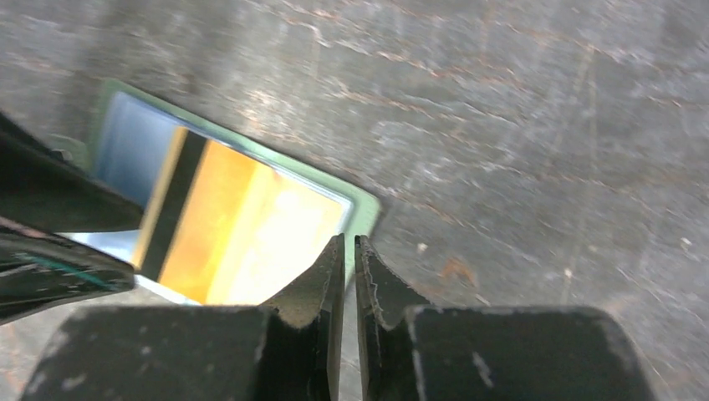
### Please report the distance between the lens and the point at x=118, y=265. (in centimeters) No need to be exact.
Approximately 15 cm.

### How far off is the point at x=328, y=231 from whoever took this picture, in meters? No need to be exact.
Approximately 0.19 m.

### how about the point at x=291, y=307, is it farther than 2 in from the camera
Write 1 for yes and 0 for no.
1

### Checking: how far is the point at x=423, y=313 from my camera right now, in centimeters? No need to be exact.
Approximately 3 cm.

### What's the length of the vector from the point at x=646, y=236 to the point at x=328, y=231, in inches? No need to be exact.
Approximately 6 in.

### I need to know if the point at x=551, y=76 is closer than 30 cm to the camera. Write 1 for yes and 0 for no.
1

